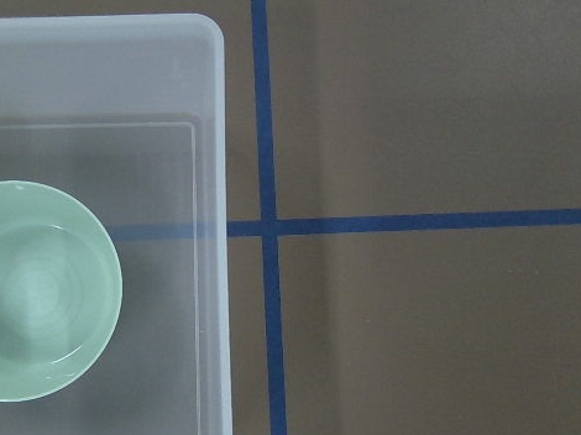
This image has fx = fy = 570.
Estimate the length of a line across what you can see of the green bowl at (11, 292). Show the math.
True span ≈ 12.2 cm
Edges: (11, 181), (11, 401)
Apparent span = 401 − 181 = 220 px
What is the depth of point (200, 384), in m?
0.353
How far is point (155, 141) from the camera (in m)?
0.367
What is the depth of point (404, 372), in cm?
35.3
